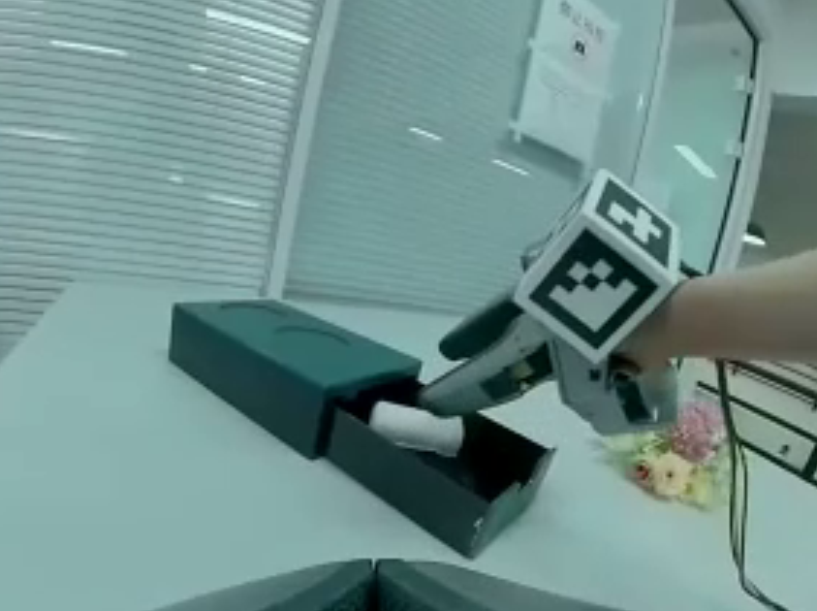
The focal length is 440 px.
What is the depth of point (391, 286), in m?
1.07
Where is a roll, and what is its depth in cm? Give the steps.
Position in the image: (420, 429)
Endpoints: (371, 419), (459, 439)
Apparent size = sqrt((459 - 371)**2 + (439 - 419)**2) = 90 px
Physical size ~ 8.3 cm
Distance = focal length * physical size / apparent size = 440 * 8.3 / 90 = 40.6 cm
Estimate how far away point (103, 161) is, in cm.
70.8
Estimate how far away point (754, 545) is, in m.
0.34
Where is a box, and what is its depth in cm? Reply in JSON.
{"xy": [268, 350], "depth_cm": 38.6}
